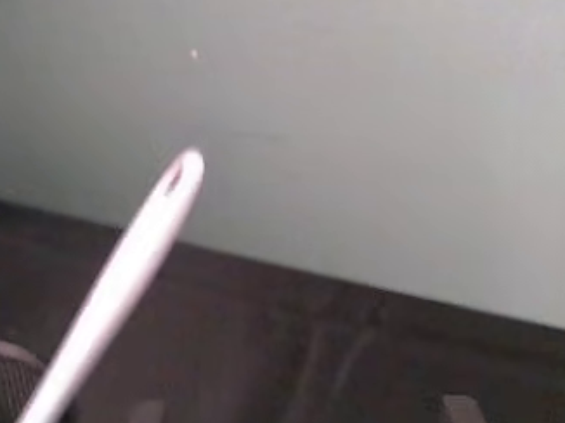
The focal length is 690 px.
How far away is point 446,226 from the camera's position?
752 mm

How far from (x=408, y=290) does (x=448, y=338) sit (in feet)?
1.372

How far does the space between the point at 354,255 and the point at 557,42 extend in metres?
0.327

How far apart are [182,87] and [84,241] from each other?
0.352 metres

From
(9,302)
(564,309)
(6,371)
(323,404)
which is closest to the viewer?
(6,371)

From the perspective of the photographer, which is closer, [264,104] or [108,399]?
[108,399]

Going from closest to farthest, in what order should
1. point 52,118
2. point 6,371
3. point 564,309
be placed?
1. point 6,371
2. point 564,309
3. point 52,118

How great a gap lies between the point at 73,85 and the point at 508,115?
517 mm

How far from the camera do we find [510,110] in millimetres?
667

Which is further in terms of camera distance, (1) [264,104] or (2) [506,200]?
(1) [264,104]

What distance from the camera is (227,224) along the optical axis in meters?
0.858

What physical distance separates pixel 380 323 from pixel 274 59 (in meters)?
0.401

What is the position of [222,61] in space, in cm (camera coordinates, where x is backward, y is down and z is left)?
(-75.2, -16.8, 6.7)

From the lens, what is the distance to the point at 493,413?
34.9 centimetres

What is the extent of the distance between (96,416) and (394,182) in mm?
470

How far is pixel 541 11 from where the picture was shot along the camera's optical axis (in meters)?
0.615

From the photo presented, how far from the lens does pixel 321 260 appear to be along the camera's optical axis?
0.834 meters

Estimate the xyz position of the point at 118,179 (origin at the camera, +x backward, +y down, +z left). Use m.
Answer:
(-0.888, -0.042, 0.215)

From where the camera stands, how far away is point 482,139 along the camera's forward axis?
69.1cm

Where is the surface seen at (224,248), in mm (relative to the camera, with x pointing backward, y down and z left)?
(-879, 47, 75)

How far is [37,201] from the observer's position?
37.96 inches

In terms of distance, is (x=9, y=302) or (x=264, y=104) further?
(x=264, y=104)

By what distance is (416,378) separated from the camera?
0.369 metres
